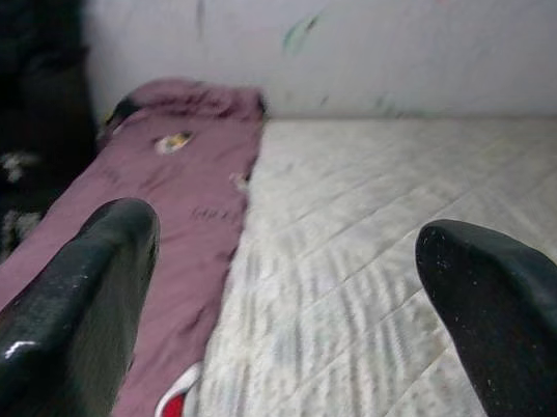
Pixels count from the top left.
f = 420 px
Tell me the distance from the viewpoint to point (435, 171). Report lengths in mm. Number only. 1045
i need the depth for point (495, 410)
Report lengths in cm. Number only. 7.7
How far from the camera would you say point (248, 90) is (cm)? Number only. 129.4
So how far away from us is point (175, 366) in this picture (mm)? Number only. 516
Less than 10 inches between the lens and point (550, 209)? No
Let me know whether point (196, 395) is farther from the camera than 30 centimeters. Yes
